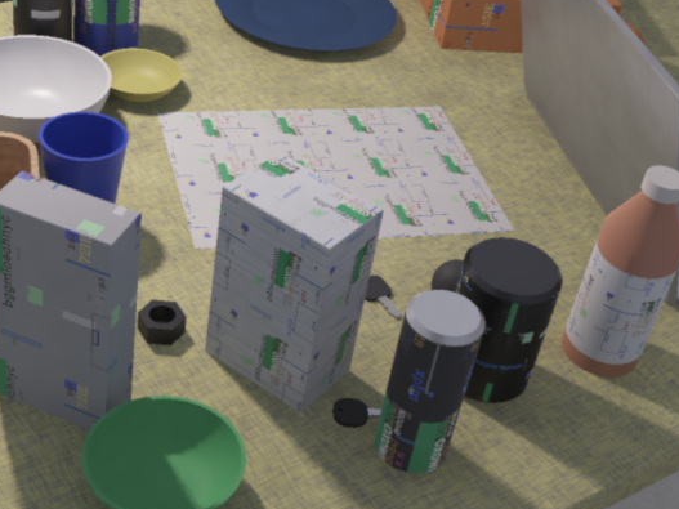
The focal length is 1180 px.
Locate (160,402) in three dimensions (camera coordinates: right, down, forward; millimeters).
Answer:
(-124, 102, 815)

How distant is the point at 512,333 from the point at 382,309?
0.485 ft

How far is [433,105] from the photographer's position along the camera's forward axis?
4.059 ft

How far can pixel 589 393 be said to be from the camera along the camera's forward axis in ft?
3.049

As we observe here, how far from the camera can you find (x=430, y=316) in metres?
0.767

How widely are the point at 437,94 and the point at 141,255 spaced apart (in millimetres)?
422

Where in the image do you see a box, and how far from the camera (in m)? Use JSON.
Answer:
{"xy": [290, 278], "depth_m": 0.807}

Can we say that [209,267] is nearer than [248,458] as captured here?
No

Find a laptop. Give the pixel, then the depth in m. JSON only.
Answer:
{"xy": [637, 123], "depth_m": 0.980}

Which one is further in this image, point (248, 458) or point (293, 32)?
point (293, 32)

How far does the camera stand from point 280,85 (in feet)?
4.008

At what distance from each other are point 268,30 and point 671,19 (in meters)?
0.537

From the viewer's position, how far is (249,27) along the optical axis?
1.279m

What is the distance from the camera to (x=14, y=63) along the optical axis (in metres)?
1.126

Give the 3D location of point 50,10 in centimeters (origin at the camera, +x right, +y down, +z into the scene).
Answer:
(-27.7, -23.3, 112.8)

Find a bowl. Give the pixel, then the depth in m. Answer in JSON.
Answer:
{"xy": [142, 74], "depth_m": 1.189}

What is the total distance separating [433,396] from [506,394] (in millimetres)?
132

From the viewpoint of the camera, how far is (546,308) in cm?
85.0

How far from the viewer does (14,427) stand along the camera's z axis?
32.19 inches

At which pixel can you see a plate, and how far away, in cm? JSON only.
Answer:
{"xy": [304, 5], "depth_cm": 135.9}
